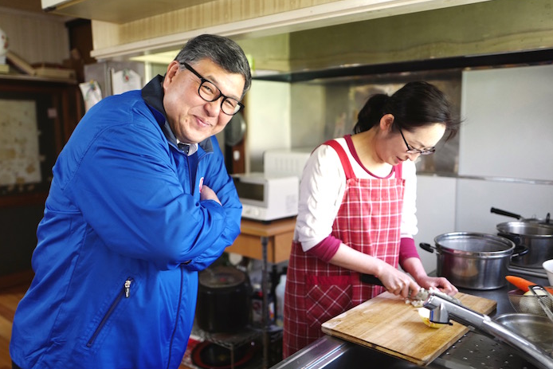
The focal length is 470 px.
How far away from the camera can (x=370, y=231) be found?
64.5 inches

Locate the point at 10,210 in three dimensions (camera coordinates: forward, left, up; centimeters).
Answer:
(475, 265, -26)

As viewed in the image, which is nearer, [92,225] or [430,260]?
[92,225]

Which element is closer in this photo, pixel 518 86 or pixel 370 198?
pixel 370 198

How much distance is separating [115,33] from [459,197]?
88.6 inches

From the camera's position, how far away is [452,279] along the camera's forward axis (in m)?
1.63

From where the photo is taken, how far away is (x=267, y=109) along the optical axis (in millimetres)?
3652

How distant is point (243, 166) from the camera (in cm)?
369

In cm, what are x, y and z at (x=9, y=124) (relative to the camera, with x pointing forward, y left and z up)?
(471, 262, 59)

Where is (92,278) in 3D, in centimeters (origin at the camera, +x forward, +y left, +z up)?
(116, 45, -23)

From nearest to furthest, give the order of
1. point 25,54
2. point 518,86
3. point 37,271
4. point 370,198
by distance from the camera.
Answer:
point 37,271, point 370,198, point 518,86, point 25,54

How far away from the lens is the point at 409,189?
179 centimetres

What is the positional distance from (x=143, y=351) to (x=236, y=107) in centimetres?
68

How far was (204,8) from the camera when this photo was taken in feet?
7.25

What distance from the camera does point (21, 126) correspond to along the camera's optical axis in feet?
15.7

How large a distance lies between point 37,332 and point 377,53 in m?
2.37

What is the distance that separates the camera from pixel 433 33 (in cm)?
263

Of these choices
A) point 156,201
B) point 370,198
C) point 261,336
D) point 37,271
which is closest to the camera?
point 156,201

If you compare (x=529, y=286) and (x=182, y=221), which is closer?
(x=182, y=221)

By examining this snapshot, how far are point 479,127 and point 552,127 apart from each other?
15.1 inches

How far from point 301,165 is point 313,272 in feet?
5.59

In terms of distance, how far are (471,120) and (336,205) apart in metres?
1.54

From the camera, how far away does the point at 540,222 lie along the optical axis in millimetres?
2048
